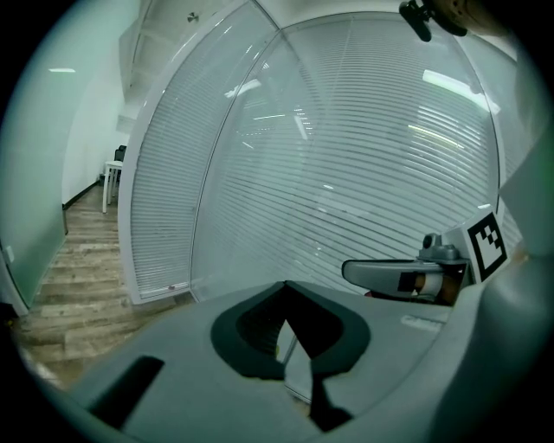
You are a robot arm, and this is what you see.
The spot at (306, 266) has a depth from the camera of 412 millimetres.
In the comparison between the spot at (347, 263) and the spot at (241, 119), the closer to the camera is the spot at (347, 263).
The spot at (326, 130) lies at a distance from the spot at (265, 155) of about 259 millimetres.
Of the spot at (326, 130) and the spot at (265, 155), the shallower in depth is the spot at (326, 130).
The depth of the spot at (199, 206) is 776 millimetres.
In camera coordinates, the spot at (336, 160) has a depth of 367 millimetres.
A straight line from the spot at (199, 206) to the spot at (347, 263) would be 895 millimetres long.
